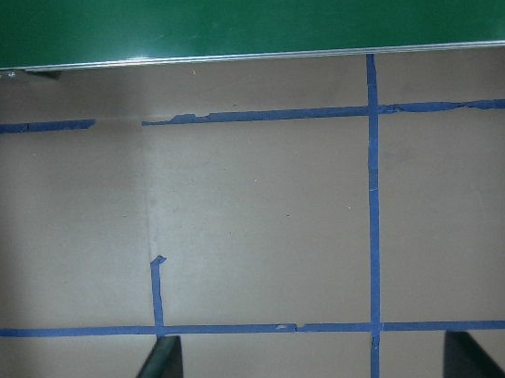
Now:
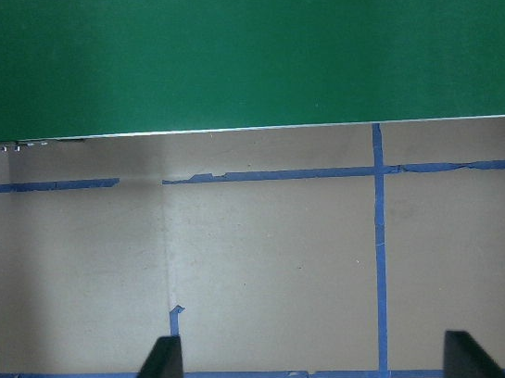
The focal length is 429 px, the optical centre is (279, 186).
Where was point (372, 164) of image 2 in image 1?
[365, 103]
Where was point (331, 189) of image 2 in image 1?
[322, 130]
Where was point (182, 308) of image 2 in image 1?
[163, 259]
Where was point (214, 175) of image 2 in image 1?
[197, 116]
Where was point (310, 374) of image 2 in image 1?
[299, 327]
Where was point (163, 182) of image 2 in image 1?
[143, 123]
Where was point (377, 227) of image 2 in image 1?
[371, 171]
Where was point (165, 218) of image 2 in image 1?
[145, 162]
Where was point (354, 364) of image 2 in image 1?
[345, 316]
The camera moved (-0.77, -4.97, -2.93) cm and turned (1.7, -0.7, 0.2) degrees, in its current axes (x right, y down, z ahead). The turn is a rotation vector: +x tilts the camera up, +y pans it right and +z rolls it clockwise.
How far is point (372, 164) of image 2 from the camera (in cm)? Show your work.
In image 1: (365, 103)
Lens distortion: small
Without the rotation = (365, 103) rotated by (-1.7, 0.7, -0.2) degrees = (370, 116)
Parallax in y = 116 − 164 = -48 px
Pixels from centre = 116 − 186 = -70 px
Depth = (focal length × move down − pixels from centre × move ahead) / parallax = (429 × (-4.97) − (-70) × (-2.93)) / (-48) = (-2132.13 − 205.1) / (-48) = -2337.23 / (-48) = 48.7 cm
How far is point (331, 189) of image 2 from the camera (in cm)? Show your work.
In image 1: (322, 130)
Lens distortion: small
Without the rotation = (322, 130) rotated by (-1.7, 0.7, -0.2) degrees = (327, 143)
Parallax in y = 143 − 189 = -46 px
Pixels from centre = 143 − 186 = -43 px
Depth = (focal length × move down − pixels from centre × move ahead) / parallax = (429 × (-4.97) − (-43) × (-2.93)) / (-46) = (-2132.13 − 125.99) / (-46) = -2258.12 / (-46) = 49.1 cm
